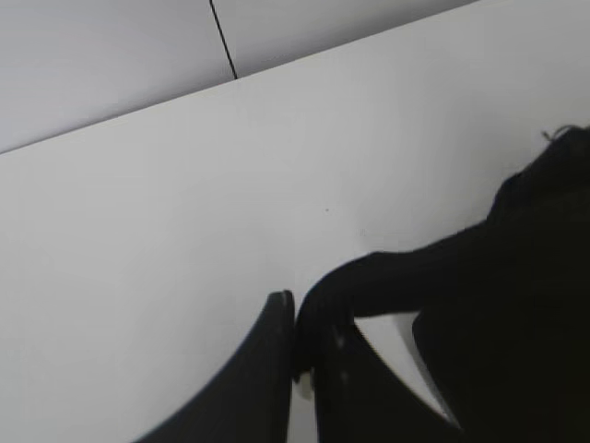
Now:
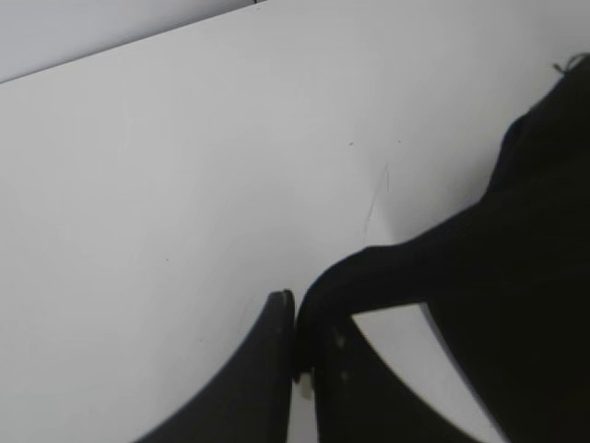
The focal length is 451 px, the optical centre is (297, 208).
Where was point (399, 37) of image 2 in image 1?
[358, 113]
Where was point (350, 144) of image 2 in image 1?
[316, 214]
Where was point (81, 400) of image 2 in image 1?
out of view
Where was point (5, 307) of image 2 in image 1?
out of view
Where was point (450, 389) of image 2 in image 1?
out of view
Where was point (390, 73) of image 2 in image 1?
[351, 146]
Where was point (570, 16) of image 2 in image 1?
[511, 92]
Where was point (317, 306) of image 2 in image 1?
on the gripper
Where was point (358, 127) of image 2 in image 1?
[322, 198]
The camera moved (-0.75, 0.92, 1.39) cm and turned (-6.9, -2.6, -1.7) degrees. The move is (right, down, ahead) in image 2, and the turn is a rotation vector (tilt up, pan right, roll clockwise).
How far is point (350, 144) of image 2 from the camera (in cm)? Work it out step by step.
Same point in image 1: (316, 214)
Lens distortion: small
Corrected for the turn = (316, 214) rotated by (6.9, 2.6, 1.7) degrees = (337, 160)
Parallax in y = 160 − 144 = 16 px
Pixels from centre = 160 − 208 = -48 px
Depth = (focal length × move down − pixels from centre × move ahead) ÷ parallax = (451 × 0.92 − (-48) × 1.39) ÷ 16 = (414.92 − (-66.72)) ÷ 16 = 481.64 ÷ 16 = 30.1 cm
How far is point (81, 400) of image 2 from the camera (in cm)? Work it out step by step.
Same point in image 1: out of view, so can't triangulate
Estimated depth ≈ 24.4 cm
